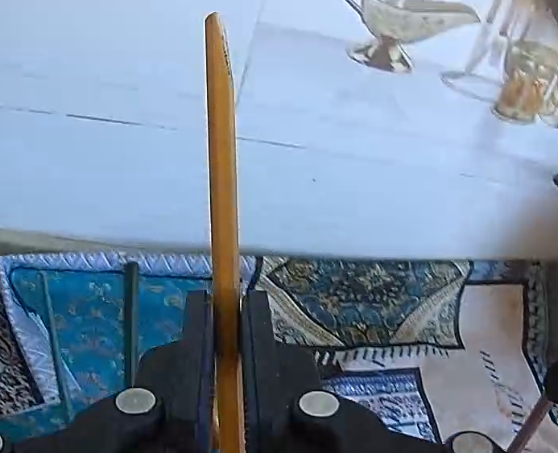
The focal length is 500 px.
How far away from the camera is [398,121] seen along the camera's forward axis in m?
0.394

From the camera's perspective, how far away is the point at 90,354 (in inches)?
15.42

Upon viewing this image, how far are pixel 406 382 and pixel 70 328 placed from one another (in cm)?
32.0

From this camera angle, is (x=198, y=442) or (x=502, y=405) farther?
(x=502, y=405)

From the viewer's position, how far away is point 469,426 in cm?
43.7

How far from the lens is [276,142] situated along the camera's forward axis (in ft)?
1.278

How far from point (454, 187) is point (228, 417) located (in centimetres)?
38.6

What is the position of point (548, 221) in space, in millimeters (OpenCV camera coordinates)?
(311, 0, 510)

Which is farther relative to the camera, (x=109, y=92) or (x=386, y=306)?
(x=386, y=306)

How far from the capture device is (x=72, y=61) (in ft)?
1.039

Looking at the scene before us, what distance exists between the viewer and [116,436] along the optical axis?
7.2 cm

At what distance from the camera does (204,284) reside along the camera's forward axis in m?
0.458

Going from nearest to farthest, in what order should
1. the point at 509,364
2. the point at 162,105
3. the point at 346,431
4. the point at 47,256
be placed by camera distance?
the point at 346,431
the point at 162,105
the point at 47,256
the point at 509,364

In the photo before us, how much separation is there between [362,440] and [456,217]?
0.439 m

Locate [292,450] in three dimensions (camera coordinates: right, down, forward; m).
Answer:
(0.003, 0.037, 0.076)

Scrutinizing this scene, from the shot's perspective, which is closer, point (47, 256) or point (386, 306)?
point (47, 256)

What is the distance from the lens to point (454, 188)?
453 millimetres

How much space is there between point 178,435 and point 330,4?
31.3cm

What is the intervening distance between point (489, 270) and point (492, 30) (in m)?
0.285

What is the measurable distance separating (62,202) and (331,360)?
0.286m

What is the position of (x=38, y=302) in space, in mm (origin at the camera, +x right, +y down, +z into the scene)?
(-214, 72, 404)

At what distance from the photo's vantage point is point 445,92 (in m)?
0.381

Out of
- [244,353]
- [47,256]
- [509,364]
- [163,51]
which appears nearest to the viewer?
[244,353]
